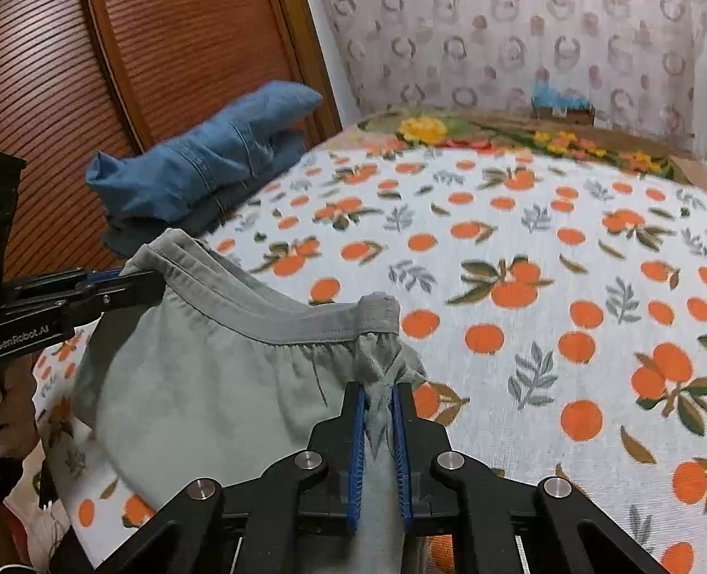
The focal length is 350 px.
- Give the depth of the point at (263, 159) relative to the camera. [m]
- 0.378 m.
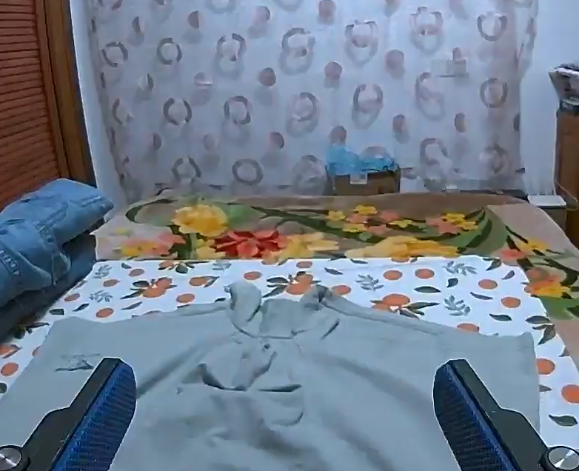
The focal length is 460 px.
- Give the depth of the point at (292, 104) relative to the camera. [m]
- 2.127 m.
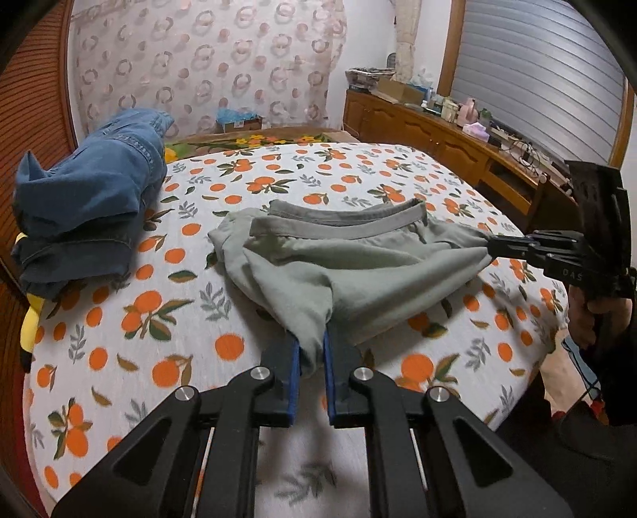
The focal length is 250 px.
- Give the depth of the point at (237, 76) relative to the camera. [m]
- 1.421 m.
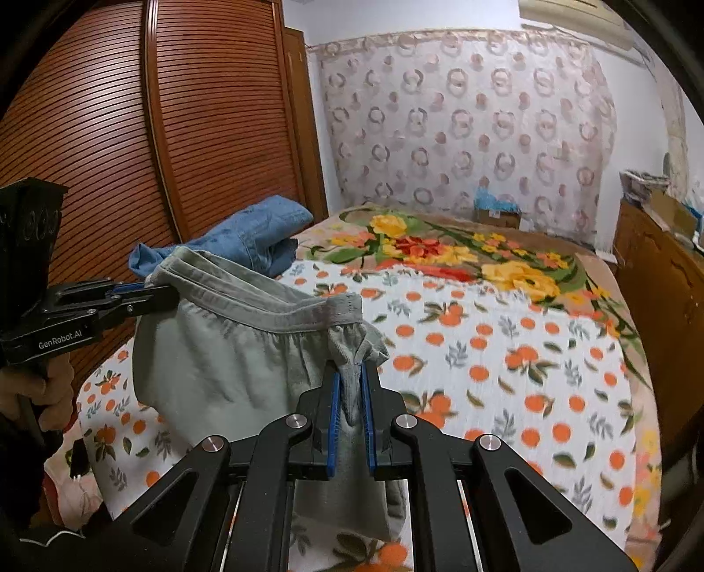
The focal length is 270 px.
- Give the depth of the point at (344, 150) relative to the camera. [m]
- 1.986 m.
